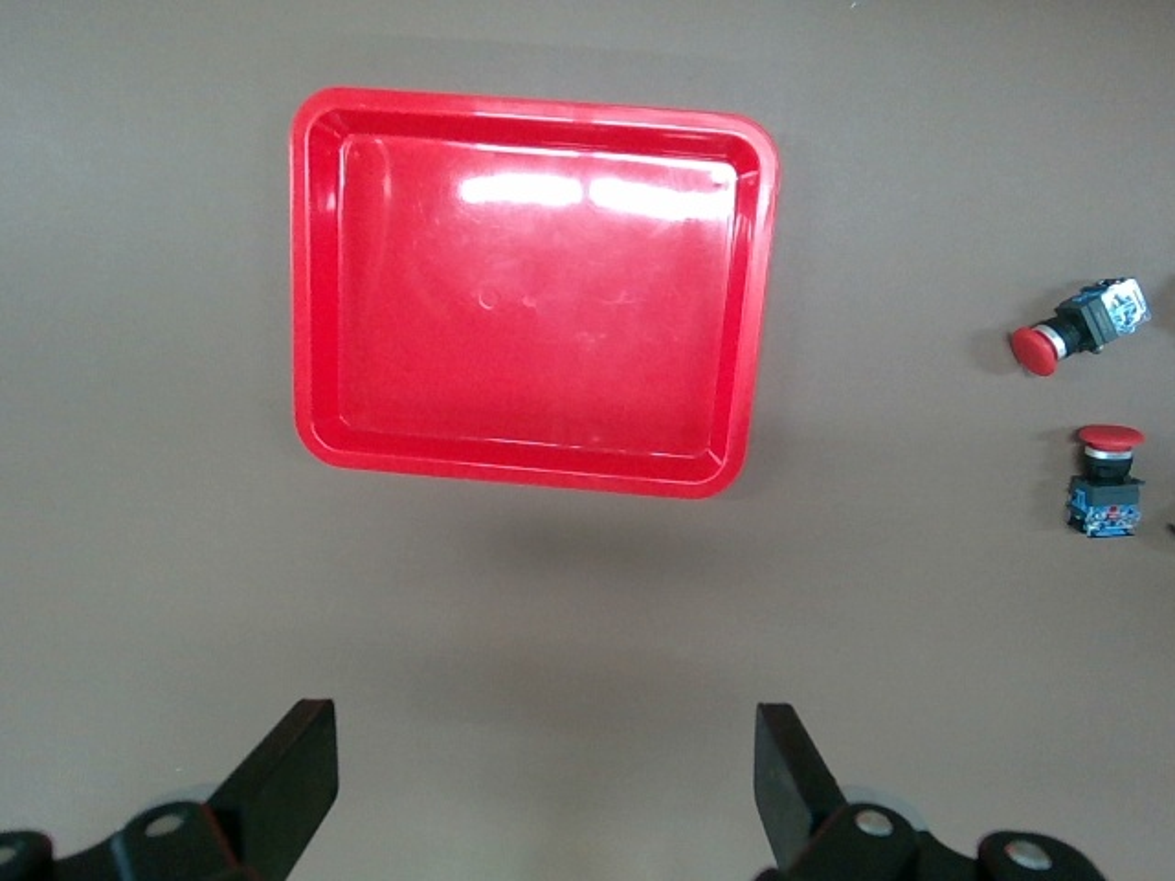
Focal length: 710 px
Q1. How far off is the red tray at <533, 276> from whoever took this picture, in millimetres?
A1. The distance from the camera to the red tray at <533, 276> is 517 mm.

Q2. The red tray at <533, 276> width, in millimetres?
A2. In reality, the red tray at <533, 276> is 328 mm wide.

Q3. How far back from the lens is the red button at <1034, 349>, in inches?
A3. Along the camera's viewing axis, the red button at <1034, 349> is 19.2 in out.

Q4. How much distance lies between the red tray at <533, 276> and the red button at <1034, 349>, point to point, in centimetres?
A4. Between the red tray at <533, 276> and the red button at <1034, 349>, the distance is 35.5 cm.

